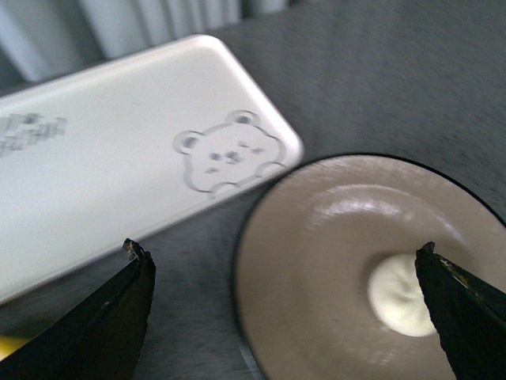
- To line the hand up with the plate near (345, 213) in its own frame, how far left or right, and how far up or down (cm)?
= 7.4 to the right / 8.6 down
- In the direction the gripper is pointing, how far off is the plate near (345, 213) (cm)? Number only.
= 15.8
